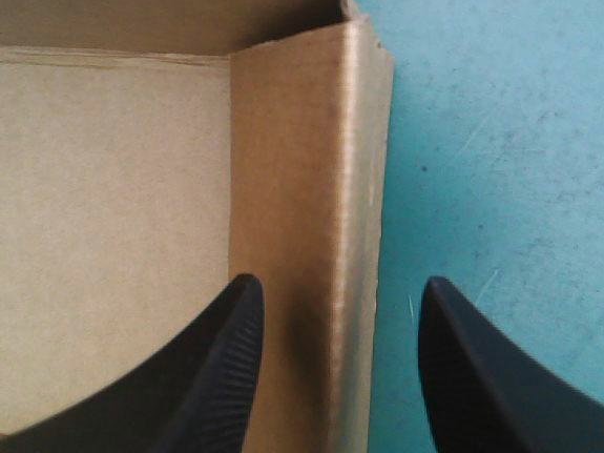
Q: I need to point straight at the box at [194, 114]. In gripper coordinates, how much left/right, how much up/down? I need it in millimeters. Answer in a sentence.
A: Shift 58 mm left and 22 mm up.
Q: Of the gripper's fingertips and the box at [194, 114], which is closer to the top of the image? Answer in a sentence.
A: The box at [194, 114] is nearer the top of the image than the gripper's fingertips.
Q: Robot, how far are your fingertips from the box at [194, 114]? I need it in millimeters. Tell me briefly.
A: 120 mm.
